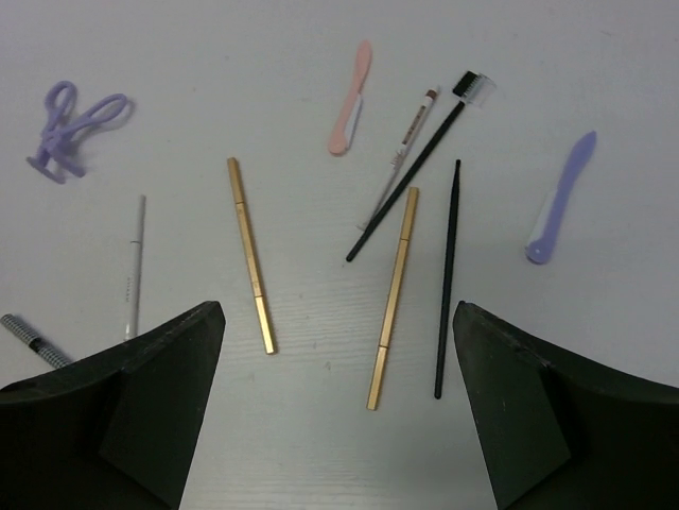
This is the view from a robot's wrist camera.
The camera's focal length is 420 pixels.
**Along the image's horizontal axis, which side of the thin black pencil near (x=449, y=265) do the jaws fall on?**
left

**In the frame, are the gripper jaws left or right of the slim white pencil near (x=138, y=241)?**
right

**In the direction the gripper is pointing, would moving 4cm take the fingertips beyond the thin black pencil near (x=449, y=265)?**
no

